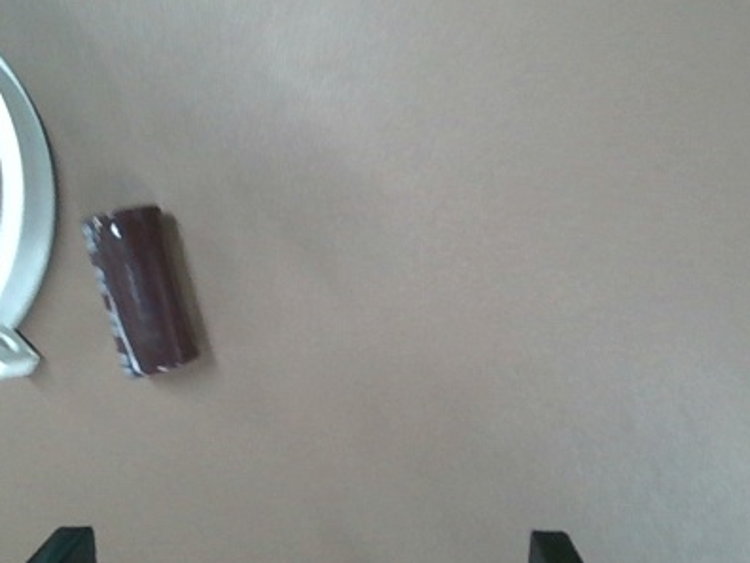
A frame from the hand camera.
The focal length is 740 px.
1. To carry the white C-shaped clamp over to the dark maroon capacitor, should the arm head toward the right side of the frame?
Yes.
2. Which half of the frame is the worse place to drop a tool that must not touch the white C-shaped clamp, left or right?
Left.
3. If pixels are streamed from the bottom row upward, does the white C-shaped clamp arrive after the dark maroon capacitor?
Yes.
